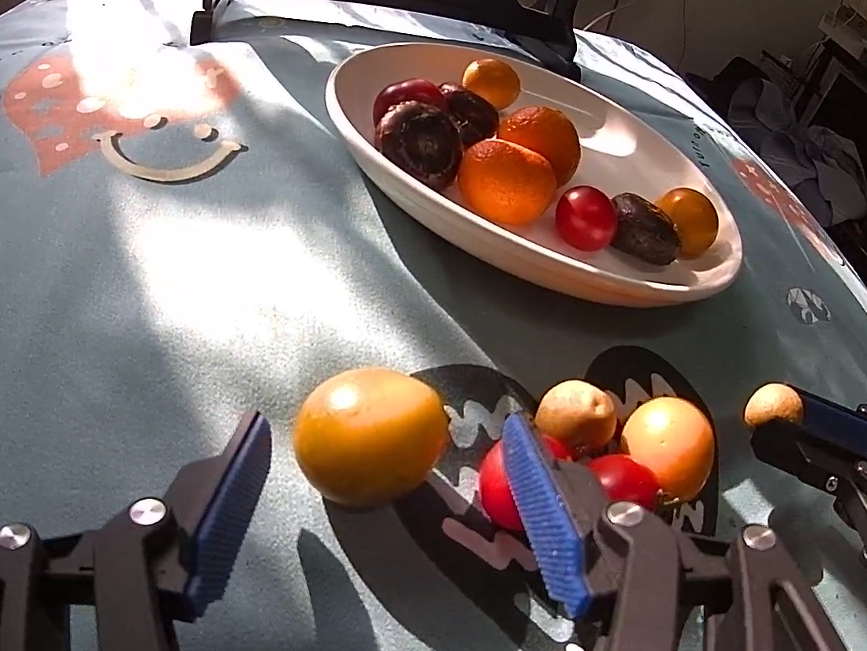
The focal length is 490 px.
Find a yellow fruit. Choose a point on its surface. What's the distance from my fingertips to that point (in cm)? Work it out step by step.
Where the fingertips would meet: pixel (385, 420), depth: about 13.1 cm
Yellow fruit: pixel (370, 437), depth: about 11.5 cm
Forward = object depth - fingertip depth = 11.5 - 13.1 = -1.6 cm
Right of the fingertips: about -0.3 cm
Down from the fingertips: about 0.0 cm
Total distance = sqrt(forward^2 + right^2 + down^2) = sqrt((-1.6)^2 + (-0.3)^2 + 0.0^2) = 1.6 cm
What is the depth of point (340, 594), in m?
0.113
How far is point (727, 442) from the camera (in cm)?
17.3
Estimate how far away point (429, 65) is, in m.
0.318
